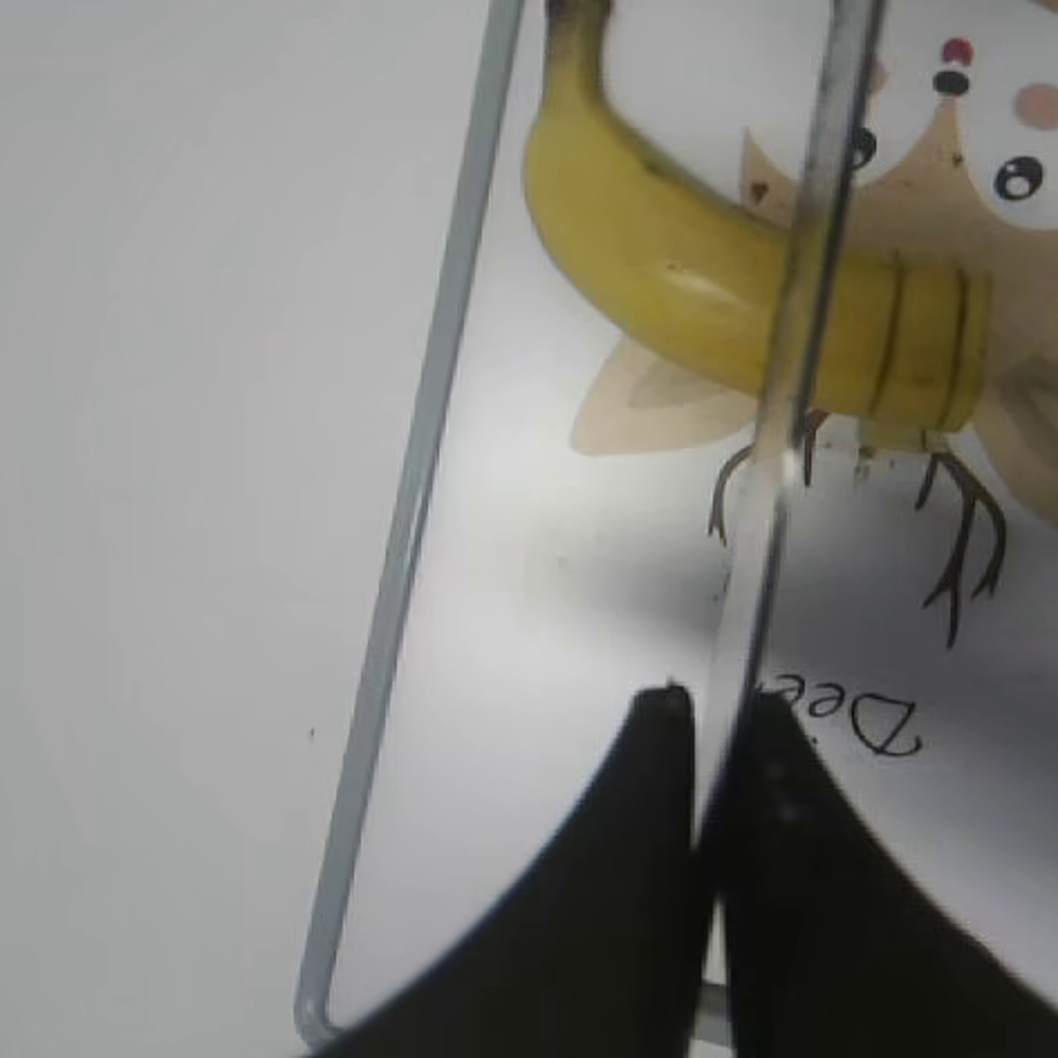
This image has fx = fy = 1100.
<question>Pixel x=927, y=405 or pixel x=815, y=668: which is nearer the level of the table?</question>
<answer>Pixel x=815, y=668 is lower.</answer>
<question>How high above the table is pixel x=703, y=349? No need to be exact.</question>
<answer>It's 3 cm up.</answer>
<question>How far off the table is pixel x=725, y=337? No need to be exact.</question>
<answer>Its height is 3 cm.</answer>
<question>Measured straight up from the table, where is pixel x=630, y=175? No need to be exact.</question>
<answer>It's 3 cm up.</answer>
